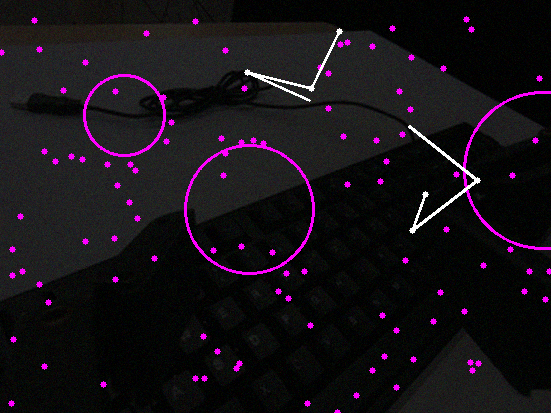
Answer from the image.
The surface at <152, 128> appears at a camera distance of 0.30 m.
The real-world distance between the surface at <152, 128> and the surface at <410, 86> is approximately 0.35 m.
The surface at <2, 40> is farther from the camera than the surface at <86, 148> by 0.11 m.
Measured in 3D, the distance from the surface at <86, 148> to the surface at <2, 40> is 0.21 m.
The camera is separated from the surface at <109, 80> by 0.33 m.
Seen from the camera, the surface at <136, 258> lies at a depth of 0.07 m.
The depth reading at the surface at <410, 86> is 0.49 m.
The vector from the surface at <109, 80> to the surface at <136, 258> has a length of 0.31 m.
